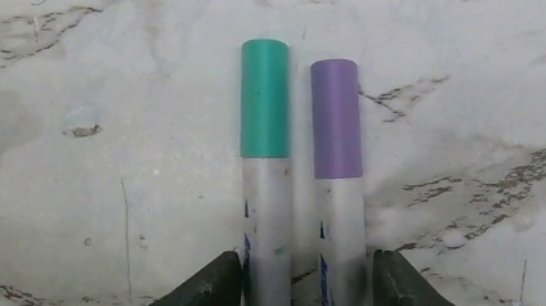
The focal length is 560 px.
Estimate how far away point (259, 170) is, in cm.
14.8
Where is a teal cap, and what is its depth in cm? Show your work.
Location: (265, 53)
Edge pixels: (265, 40), (265, 157)
Size in the image = 157 - 40 = 117 px
Real size ≈ 3.1 cm
Distance from the camera = focal length × real size / size in the image = 560 × 3.1 / 117 = 14.8 cm
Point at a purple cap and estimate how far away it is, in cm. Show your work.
Location: (334, 72)
Edge pixels: (334, 59), (338, 177)
Size in the image = √((338 - 334)² + (177 - 59)²) = 118 px
Real size ≈ 3.1 cm
Distance from the camera = focal length × real size / size in the image = 560 × 3.1 / 118 = 14.7 cm
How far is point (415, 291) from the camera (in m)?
0.110
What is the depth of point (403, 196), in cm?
15.2
